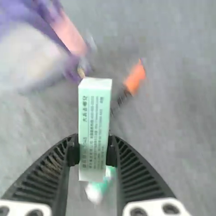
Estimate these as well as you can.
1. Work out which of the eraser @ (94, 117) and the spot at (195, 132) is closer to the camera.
The eraser @ (94, 117)
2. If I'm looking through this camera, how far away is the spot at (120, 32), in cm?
34.7 cm
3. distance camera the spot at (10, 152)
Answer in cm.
32.6 cm
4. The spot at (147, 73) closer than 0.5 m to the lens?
Yes
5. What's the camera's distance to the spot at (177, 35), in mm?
325 mm
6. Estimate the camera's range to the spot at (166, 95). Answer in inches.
11.9 in
